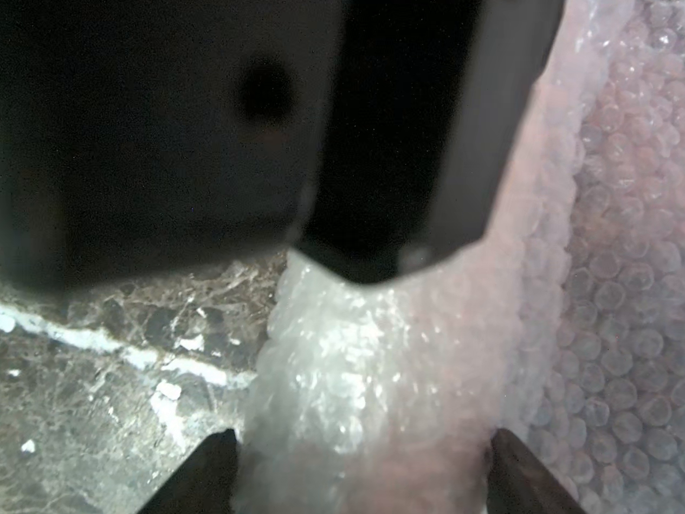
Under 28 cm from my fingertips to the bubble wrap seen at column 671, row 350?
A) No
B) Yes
B
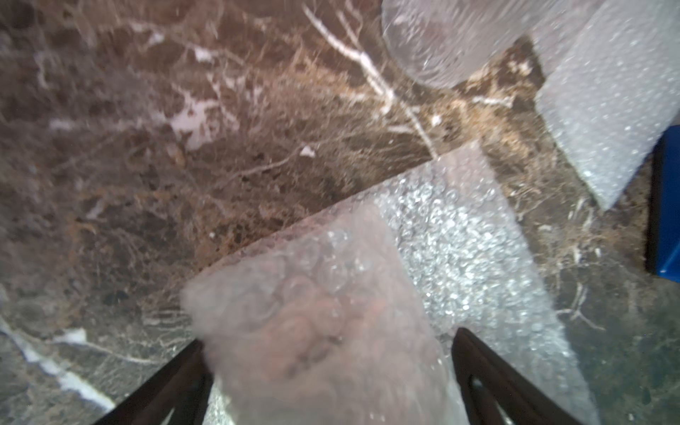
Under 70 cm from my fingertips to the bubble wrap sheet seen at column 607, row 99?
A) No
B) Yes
B
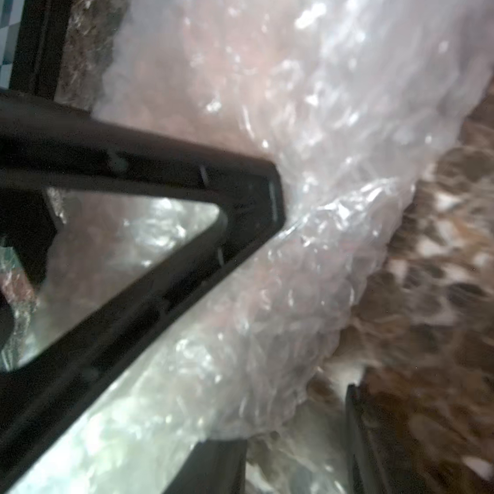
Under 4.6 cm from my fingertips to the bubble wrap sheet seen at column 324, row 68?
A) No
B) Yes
A
